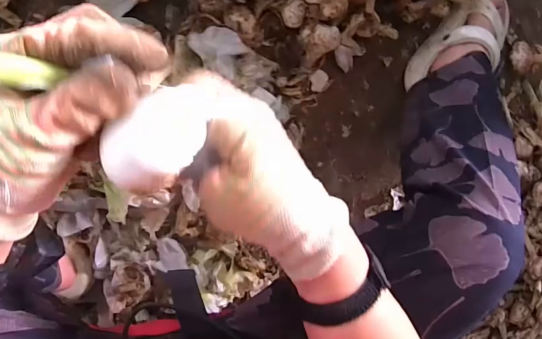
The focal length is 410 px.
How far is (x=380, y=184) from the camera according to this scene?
647 mm

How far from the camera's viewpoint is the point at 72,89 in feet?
0.475

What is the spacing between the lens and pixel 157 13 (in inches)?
20.02

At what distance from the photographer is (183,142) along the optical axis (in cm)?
17.4

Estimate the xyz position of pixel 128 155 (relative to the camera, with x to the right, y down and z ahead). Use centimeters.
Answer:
(-5.6, -0.5, 15.3)

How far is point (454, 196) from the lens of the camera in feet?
1.141

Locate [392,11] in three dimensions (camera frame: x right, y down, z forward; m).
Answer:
(0.196, -0.234, 0.579)

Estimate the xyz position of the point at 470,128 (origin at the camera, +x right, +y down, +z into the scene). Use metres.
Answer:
(0.233, -0.039, 0.432)

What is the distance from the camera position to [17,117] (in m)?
0.146

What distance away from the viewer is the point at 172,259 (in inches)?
20.98

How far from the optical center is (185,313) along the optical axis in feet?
1.243

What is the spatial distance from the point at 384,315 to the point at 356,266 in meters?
0.046

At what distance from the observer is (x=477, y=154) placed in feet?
1.291
